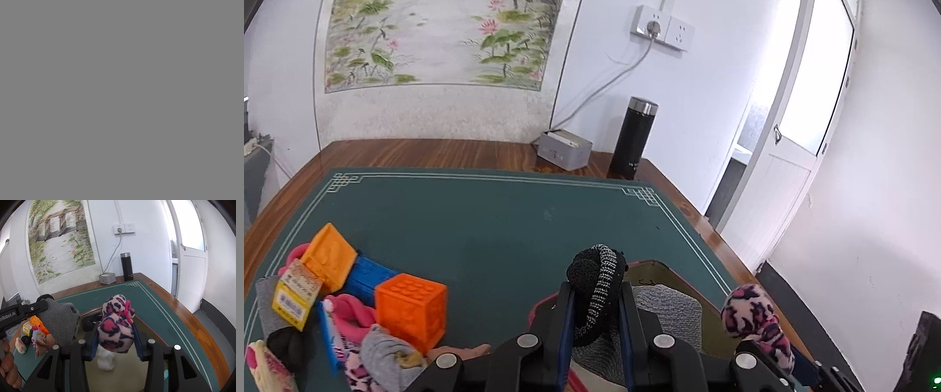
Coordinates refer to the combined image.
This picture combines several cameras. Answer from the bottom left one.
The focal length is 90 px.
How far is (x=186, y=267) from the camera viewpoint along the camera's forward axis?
65.2 centimetres

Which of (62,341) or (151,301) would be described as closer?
(62,341)

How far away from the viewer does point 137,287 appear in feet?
1.606

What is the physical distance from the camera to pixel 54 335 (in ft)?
0.378

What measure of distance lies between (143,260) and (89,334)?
771mm

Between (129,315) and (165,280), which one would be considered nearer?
(129,315)

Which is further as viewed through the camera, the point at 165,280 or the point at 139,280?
the point at 165,280

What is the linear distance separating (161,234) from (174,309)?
723mm

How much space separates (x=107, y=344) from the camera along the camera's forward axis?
0.091 m

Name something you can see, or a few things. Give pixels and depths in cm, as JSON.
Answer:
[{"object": "grey sock", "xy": [61, 324], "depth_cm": 12.1}, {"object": "white wad", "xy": [105, 360], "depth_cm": 15.1}, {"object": "red tin", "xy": [130, 370], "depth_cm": 15.2}]

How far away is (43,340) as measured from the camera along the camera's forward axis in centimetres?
17.7

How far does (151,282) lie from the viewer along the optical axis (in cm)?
53.0

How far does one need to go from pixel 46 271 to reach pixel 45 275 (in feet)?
0.142

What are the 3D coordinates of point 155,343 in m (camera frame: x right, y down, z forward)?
(0.036, 0.039, 0.071)

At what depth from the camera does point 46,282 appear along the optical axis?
68.3 cm

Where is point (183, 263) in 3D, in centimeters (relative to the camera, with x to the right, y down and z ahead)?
(63.0, -35.2, 61.7)

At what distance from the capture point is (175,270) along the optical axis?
1.360 meters

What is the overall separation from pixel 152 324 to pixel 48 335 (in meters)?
0.323
